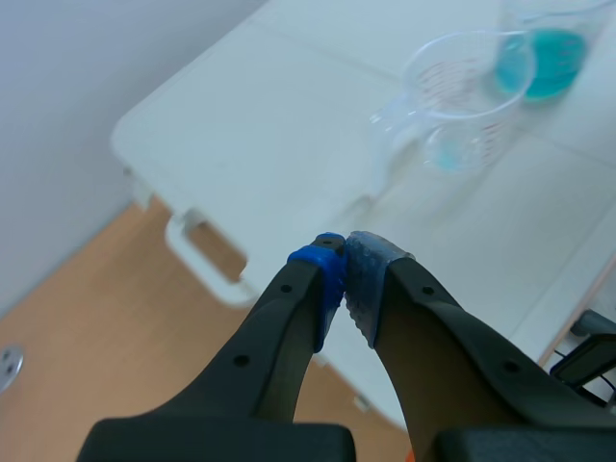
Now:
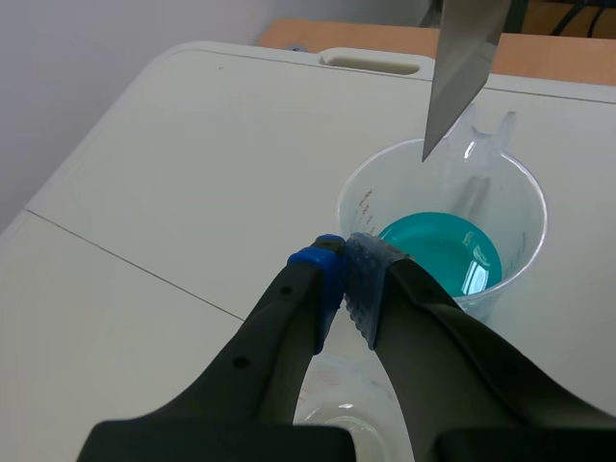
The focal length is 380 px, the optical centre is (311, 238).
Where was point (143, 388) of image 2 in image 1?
[311, 112]
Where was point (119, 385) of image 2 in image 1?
[294, 110]
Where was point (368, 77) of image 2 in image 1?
out of view
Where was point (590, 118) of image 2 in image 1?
out of view
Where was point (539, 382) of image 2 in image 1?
on the gripper
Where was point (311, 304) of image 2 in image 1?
on the gripper
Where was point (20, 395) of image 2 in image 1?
[225, 111]
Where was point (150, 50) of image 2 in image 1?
out of view
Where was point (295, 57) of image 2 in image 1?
out of view
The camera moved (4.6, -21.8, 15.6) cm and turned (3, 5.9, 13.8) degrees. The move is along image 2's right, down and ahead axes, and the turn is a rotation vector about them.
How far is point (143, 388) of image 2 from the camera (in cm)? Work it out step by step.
Match in image 1: (311, 112)
Lens distortion: small
With the camera's turn undone = (311, 112) rotated by (-3, -5.9, -13.8) degrees = (245, 141)
Parallax in y = 141 - 388 = -247 px
Pixels from centre = 141 - 238 = -97 px
Depth = (focal length * move down - pixels from centre * move ahead) / parallax = (380 * (-21.8) - (-97) * 15.6) / (-247) = (-8284 - (-1513.2)) / (-247) = -6770.8 / (-247) = 27.4 cm
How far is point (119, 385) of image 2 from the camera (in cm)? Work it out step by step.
Match in image 1: (294, 110)
Lens distortion: small
With the camera's turn undone = (294, 110) rotated by (-3, -5.9, -13.8) degrees = (228, 142)
Parallax in y = 142 - 385 = -243 px
Pixels from centre = 142 - 238 = -96 px
Depth = (focal length * move down - pixels from centre * move ahead) / parallax = (380 * (-21.8) - (-96) * 15.6) / (-243) = (-8284 - (-1497.6)) / (-243) = -6786.4 / (-243) = 27.9 cm
